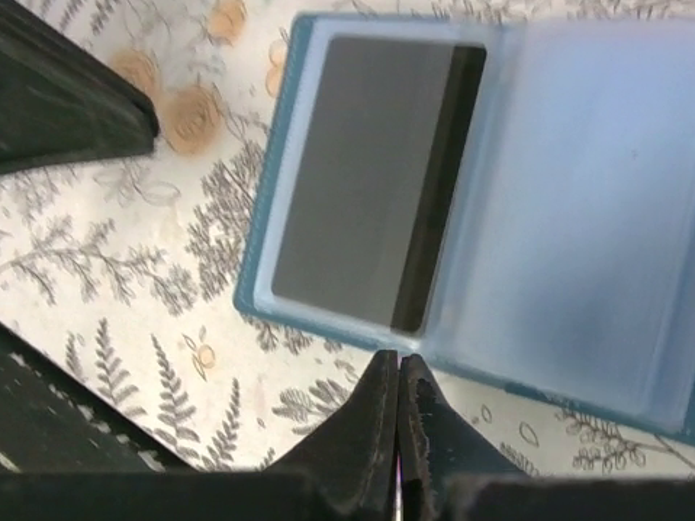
Operator: does the surface at <370, 215> sit further than 40 centimeters away from the lens
Robot: No
Operator: what depth is the surface at <71, 356> at
Give it in cm.
Robot: 26.7
Operator: I need to know which is nearer the camera, the surface at <129, 504> or the surface at <248, 380>.
Robot: surface at <129, 504>
Operator: Which of the two, the surface at <221, 263> or the surface at <12, 276>, is further from the camera?
Robot: surface at <12, 276>
Operator: Q: distance between the surface at <12, 276> and the surface at <55, 325> in cm?
Robot: 3.9
Operator: the depth at the surface at <55, 325> in cm?
Robot: 27.4
